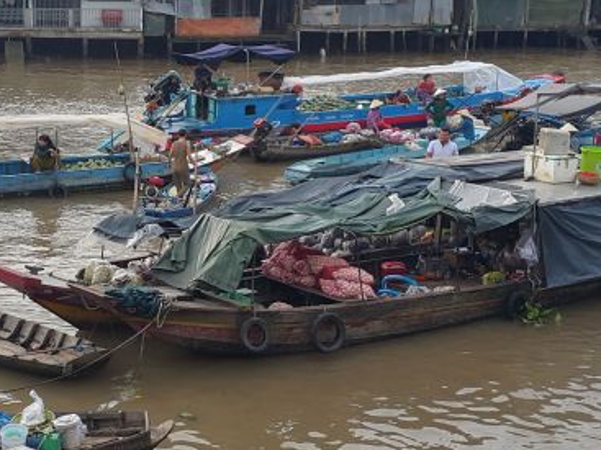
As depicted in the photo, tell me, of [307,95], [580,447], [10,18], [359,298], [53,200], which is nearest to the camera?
[580,447]

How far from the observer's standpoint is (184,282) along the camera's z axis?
1306 centimetres

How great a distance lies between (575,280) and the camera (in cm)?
1490

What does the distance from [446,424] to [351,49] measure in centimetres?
3272

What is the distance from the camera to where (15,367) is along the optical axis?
12661 mm

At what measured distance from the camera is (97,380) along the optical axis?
12.7 m

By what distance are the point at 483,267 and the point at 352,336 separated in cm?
240

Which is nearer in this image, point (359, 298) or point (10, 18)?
point (359, 298)

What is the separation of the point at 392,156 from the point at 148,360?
1136 cm

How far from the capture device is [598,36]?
48248 mm

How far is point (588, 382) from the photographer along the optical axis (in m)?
13.3

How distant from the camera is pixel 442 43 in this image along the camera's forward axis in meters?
44.8

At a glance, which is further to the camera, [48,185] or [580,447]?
[48,185]

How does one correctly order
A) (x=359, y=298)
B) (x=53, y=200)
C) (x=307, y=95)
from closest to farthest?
(x=359, y=298), (x=53, y=200), (x=307, y=95)

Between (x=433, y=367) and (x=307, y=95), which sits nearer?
(x=433, y=367)

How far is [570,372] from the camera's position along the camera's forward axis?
13.5 metres

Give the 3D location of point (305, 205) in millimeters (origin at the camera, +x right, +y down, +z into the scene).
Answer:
(49, -234, 14248)

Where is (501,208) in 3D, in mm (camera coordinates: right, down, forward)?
(2355, -188, 14291)

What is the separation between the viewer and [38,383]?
41.1 feet

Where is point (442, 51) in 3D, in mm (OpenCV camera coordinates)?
(5201, -6412, 44662)

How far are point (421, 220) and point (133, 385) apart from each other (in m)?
3.92

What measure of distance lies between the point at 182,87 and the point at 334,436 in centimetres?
1695

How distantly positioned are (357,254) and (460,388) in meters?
2.45
